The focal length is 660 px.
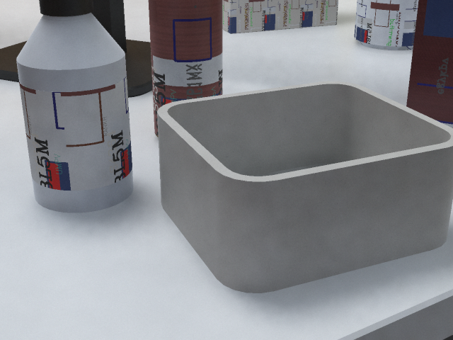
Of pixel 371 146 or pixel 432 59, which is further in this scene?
pixel 432 59

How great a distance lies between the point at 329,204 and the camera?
0.319 metres

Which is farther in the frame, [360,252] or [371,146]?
[371,146]

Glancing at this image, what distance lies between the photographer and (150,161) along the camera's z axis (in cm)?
47.3

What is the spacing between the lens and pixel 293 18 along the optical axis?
0.871 metres

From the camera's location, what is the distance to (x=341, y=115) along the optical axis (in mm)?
446

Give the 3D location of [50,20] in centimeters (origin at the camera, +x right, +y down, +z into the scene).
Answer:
(-9.9, -8.4, 37.2)

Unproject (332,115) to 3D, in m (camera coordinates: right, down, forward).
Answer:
(0.072, -0.037, 0.448)

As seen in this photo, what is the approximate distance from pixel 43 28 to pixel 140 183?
0.120 m

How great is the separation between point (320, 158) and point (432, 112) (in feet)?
0.431

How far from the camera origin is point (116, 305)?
315 millimetres

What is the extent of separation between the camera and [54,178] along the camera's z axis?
393mm

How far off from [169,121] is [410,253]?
0.151m

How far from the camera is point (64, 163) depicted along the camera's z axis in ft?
1.271

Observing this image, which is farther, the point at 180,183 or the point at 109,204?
the point at 109,204

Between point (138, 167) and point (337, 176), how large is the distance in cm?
18.7

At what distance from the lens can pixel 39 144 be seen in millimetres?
388
